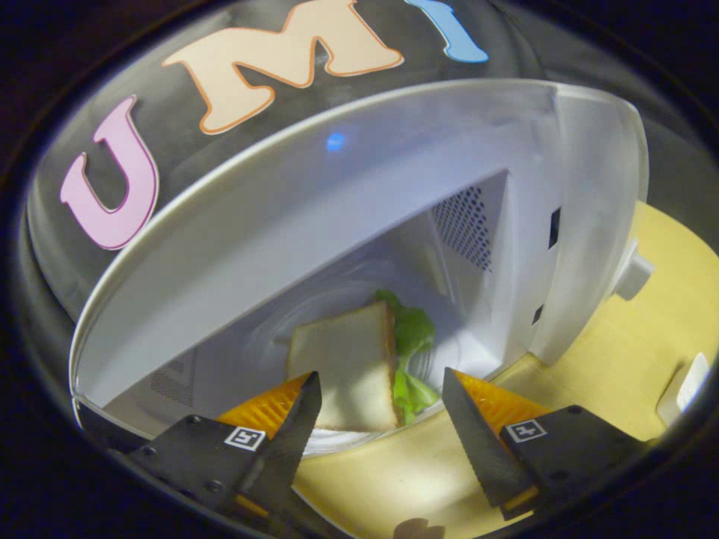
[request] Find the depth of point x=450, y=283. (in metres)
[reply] roughly 0.179 metres
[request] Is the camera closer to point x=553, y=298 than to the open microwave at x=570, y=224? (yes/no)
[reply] no
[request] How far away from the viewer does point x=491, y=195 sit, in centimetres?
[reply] roughly 8.0 centimetres
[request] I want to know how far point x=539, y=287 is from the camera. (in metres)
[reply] roughly 0.110 metres
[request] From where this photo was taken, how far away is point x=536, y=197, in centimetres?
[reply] roughly 7.0 centimetres
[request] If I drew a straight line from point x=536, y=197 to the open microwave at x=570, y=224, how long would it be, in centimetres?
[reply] roughly 3.2 centimetres
